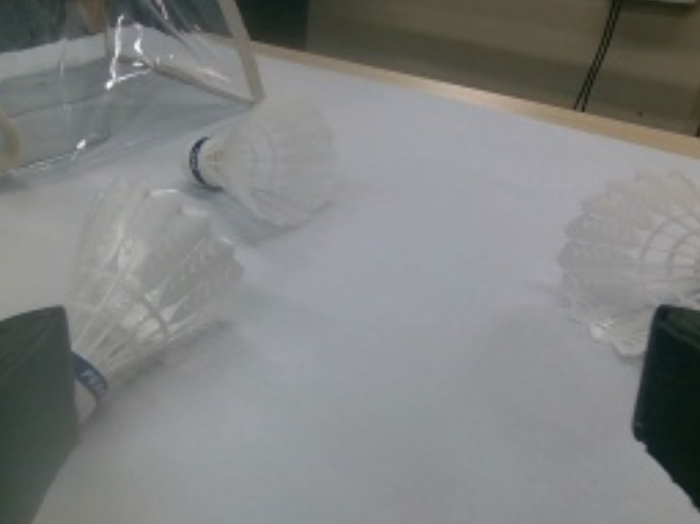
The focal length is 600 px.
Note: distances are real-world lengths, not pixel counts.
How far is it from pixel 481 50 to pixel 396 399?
1529 mm

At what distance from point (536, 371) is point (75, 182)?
10.01 inches

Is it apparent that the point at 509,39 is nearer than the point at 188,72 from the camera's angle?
No

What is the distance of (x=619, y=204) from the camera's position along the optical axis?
0.233 metres

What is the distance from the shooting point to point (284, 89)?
46.5 centimetres

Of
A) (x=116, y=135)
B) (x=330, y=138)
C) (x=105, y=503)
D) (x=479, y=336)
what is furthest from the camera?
(x=116, y=135)

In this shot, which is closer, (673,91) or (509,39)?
(673,91)

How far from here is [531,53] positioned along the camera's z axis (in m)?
1.505

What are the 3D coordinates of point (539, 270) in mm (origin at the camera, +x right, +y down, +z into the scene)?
(80, 4, 262)

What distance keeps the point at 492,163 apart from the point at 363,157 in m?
0.075

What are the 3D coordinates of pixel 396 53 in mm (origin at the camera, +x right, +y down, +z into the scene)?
(126, -584, 1712)

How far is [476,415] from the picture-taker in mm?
190

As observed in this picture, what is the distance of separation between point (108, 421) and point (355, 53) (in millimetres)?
1740

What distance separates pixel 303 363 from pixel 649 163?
0.268 m

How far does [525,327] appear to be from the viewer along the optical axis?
22.9 cm

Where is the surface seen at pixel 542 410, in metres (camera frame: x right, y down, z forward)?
(0.061, 0.047, 0.193)

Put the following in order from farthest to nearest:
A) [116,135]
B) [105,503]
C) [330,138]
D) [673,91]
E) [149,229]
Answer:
[673,91] > [116,135] > [330,138] > [149,229] > [105,503]

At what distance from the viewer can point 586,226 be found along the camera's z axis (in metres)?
0.240

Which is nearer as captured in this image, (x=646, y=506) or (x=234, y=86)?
(x=646, y=506)

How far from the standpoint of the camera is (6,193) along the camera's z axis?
0.303 m

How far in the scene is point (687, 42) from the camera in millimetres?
1315

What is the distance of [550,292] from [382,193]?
0.106 metres

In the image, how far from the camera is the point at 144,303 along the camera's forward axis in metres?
0.182
